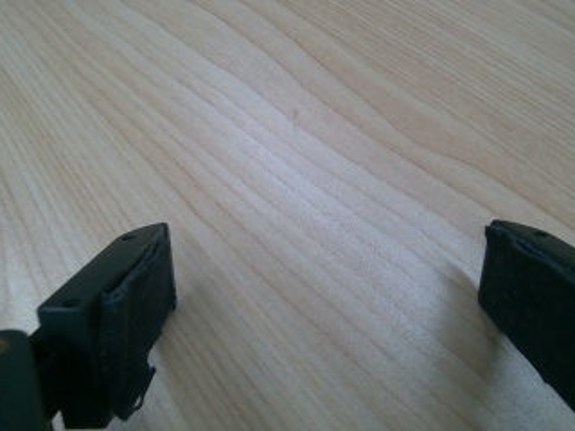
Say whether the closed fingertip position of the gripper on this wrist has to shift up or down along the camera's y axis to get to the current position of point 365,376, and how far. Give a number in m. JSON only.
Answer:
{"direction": "down", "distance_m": 0.032}

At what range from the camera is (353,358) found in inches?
3.72

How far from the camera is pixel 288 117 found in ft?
0.434

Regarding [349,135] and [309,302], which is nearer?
[309,302]

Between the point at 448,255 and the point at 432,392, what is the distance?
0.036 m

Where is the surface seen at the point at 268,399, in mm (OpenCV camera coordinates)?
(-4, 43, 90)

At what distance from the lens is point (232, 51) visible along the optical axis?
149mm

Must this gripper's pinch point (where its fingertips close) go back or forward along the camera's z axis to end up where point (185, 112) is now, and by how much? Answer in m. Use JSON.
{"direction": "forward", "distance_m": 0.021}

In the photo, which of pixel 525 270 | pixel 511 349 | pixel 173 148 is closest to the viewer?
pixel 525 270

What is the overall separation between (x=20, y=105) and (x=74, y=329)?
4.61 inches

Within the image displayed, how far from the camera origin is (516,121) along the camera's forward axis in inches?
5.15

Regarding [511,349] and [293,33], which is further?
[293,33]

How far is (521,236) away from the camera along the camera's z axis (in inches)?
3.02

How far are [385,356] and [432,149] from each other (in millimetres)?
67

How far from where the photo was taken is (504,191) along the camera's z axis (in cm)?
11.7

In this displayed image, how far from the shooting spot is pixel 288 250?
109 mm

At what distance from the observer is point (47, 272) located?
0.348 feet

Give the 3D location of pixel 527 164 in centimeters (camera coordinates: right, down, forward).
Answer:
(7.6, -1.6, 12.2)

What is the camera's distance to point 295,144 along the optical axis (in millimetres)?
127

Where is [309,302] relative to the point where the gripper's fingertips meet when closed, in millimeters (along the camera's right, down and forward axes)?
(-4, 16, -11)

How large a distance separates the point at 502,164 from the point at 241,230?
0.276 feet

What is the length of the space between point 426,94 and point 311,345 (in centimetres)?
9.6

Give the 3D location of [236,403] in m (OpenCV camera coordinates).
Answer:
(-0.012, 0.043, 0.090)

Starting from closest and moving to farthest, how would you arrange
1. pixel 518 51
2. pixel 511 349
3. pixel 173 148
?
pixel 511 349
pixel 173 148
pixel 518 51

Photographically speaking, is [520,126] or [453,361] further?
[520,126]

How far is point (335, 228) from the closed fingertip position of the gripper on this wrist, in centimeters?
0.4

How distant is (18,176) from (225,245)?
70 millimetres
